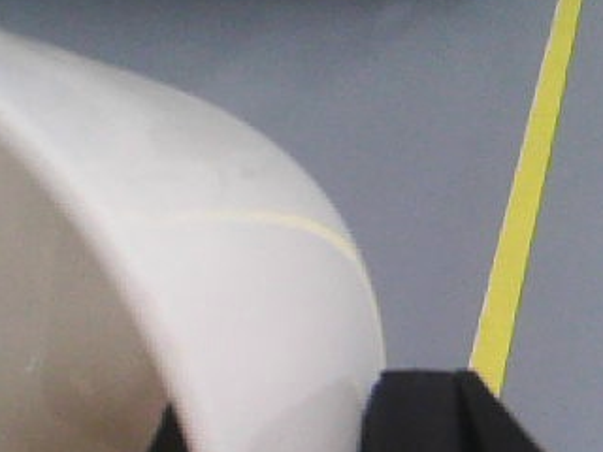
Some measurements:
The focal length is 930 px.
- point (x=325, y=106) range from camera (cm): 195
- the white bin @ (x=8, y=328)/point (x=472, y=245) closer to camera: white bin @ (x=8, y=328)
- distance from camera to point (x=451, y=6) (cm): 218
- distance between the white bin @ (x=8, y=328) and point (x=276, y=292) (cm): 7
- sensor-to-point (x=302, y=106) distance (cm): 196
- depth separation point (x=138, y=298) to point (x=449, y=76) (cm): 190
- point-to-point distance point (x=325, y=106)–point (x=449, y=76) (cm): 28
